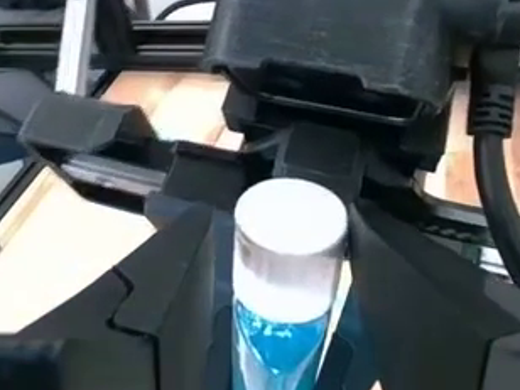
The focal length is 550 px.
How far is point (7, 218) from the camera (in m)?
0.421
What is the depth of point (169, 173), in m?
0.159
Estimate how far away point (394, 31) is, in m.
0.102
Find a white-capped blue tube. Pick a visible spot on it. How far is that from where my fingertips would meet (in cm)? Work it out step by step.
Where the fingertips would meet: at (283, 222), depth: about 10.9 cm
White-capped blue tube: at (291, 220), depth: about 10.8 cm
Ahead = object depth - fingertip depth = 10.8 - 10.9 = -0.1 cm
Right of the fingertips: about 0.2 cm
Down from the fingertips: about -0.1 cm
Distance = sqrt(ahead^2 + right^2 + down^2) = sqrt((-0.1)^2 + 0.2^2 + (-0.1)^2) = 0.2 cm
